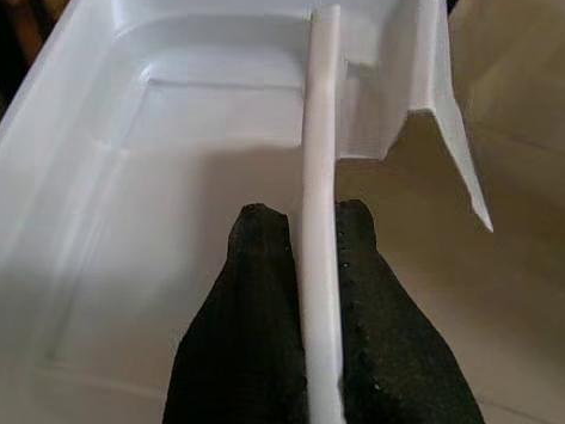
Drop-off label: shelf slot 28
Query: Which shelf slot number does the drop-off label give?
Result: The label gives shelf slot 28.
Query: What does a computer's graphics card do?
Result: A graphics card processes images and video so they can be shown on a screen.
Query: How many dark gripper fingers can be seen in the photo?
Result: There are two dark gripper fingers.
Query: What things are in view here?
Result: A white plastic container, two black gripper fingers and a tan surface are in view.
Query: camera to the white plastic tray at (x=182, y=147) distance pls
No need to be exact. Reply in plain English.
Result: 186 mm.
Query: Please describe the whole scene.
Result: A pair of black gripper fingers is positioned on either side of the rim of a white plastic container. The container has a smooth, shiny finish, and a tan surface shows beside it. The lighting is dim.
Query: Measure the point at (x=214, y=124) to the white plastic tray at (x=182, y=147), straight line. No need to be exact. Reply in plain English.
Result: approx 16 mm
